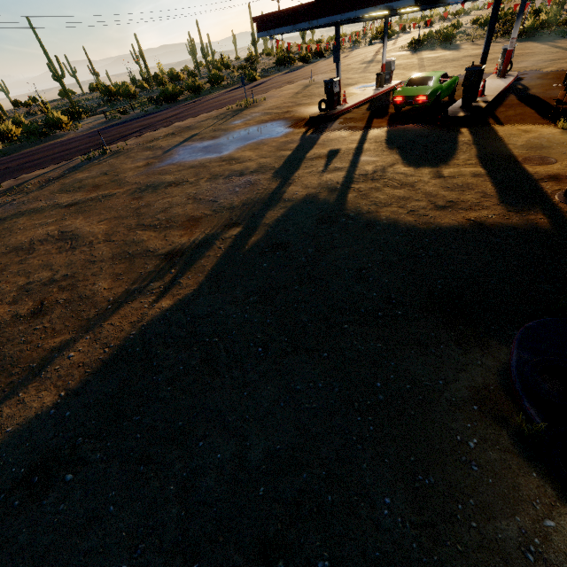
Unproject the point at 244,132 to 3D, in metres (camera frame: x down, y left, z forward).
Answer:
(-8.75, 2.28, 16.42)

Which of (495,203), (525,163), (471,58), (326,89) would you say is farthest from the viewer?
(471,58)

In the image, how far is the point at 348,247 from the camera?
6469 mm

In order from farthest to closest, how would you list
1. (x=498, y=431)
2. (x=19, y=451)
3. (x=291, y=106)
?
(x=291, y=106)
(x=19, y=451)
(x=498, y=431)

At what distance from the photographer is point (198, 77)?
180ft

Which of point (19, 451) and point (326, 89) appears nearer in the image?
point (19, 451)

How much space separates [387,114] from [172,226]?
13044mm

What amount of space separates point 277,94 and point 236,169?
17558mm

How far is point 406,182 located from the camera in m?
8.54

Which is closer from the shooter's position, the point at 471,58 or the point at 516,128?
the point at 516,128

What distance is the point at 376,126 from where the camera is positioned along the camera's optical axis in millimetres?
13594

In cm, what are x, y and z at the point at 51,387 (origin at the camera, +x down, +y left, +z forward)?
(176, 392, 480)

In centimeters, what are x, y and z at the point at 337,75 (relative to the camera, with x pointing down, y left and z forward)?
(-1215, -319, 1658)

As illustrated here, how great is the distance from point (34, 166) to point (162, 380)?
1944 cm

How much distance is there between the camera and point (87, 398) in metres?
4.54

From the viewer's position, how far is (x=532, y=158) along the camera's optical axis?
8.52m

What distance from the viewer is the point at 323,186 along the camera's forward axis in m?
9.09

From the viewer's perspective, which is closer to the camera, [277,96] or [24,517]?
[24,517]

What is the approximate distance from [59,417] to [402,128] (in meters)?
14.9

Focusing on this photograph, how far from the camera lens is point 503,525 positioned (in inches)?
106

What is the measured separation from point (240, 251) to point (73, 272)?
14.6 feet

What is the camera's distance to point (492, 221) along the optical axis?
6.30 m

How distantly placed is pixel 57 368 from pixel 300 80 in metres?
33.4
